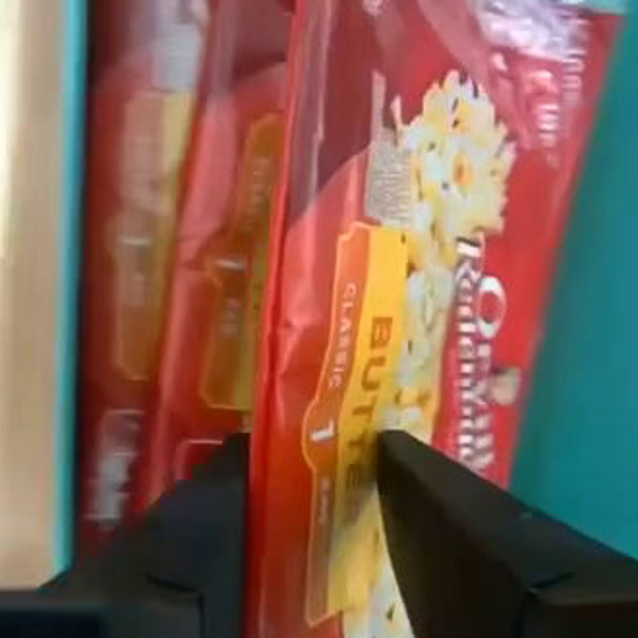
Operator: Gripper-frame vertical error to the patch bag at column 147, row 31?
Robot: Up by 7.4cm.
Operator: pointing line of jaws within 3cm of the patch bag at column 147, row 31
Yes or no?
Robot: No.
